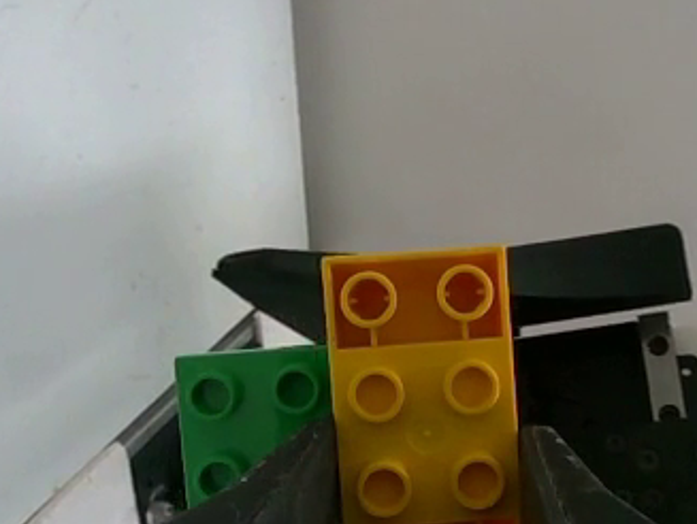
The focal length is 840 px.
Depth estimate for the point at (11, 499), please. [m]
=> The camera is separated from the point at (11, 499) by 0.390 meters.
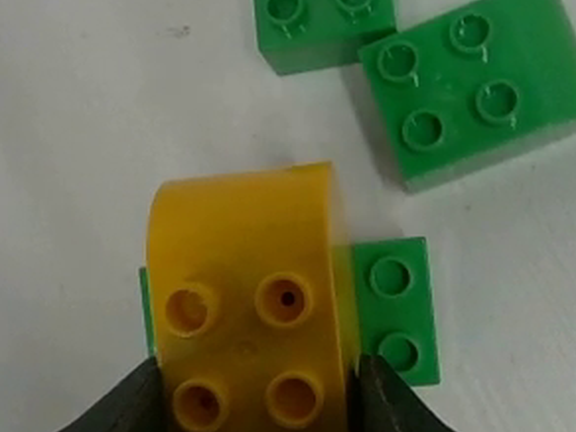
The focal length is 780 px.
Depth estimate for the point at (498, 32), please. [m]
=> The camera is separated from the point at (498, 32) by 0.165 meters.
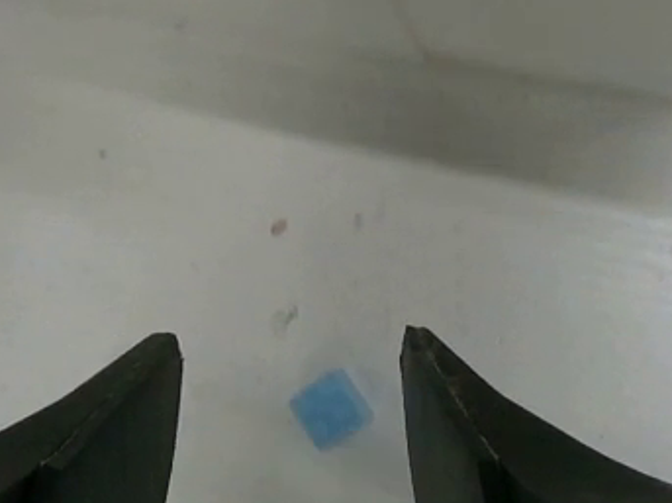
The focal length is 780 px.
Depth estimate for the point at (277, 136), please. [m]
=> The camera is separated from the point at (277, 136) by 0.236 meters.
